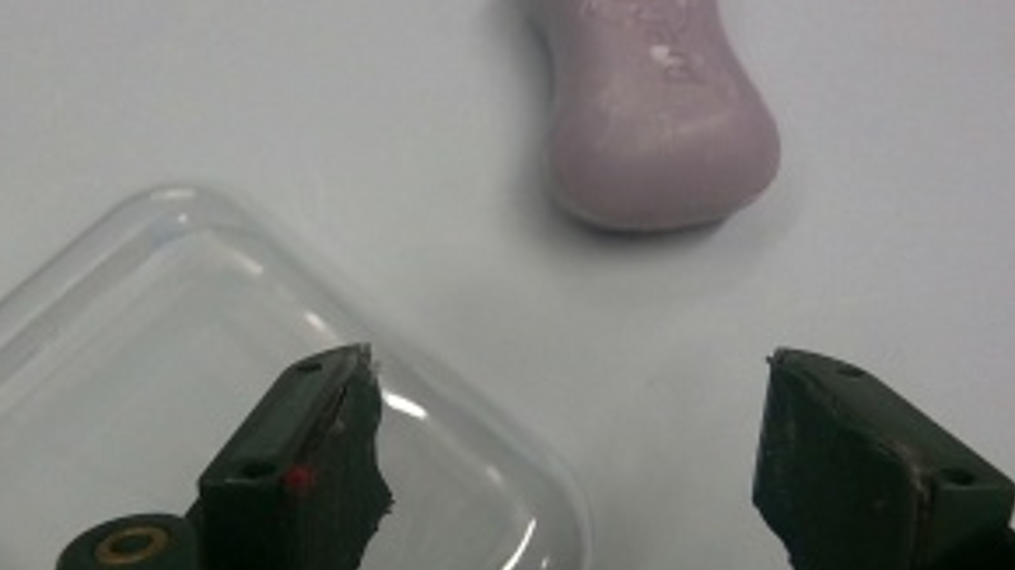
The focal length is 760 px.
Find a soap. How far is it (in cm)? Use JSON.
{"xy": [649, 103], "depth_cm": 15.7}
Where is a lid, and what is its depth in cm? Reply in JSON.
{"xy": [131, 403], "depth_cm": 17.1}
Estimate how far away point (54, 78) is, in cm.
20.7
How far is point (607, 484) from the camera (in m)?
0.158
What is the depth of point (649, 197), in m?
0.159
